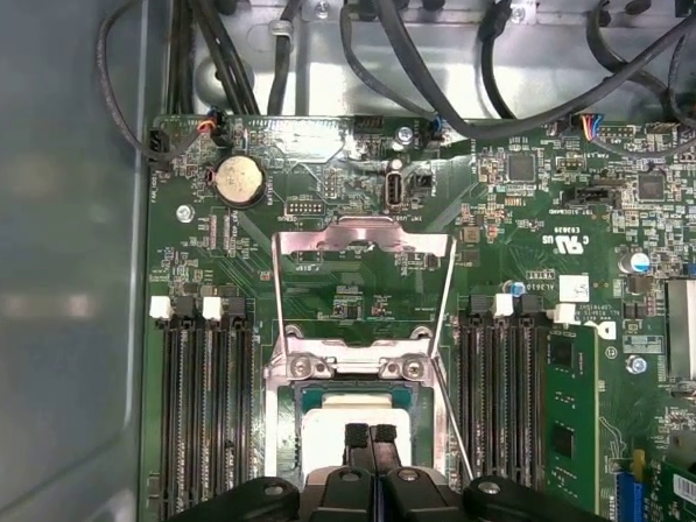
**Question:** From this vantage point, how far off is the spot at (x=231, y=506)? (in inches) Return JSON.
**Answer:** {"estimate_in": 3.7}

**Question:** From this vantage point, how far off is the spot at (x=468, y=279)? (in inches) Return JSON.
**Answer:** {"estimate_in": 7.9}

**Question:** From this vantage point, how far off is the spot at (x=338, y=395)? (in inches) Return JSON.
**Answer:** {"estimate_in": 7.4}

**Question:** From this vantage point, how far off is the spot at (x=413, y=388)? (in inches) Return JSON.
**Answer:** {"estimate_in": 7.5}

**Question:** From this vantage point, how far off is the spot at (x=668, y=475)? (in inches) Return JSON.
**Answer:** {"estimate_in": 6.7}

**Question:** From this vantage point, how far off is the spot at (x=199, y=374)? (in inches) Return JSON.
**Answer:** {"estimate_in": 7.5}

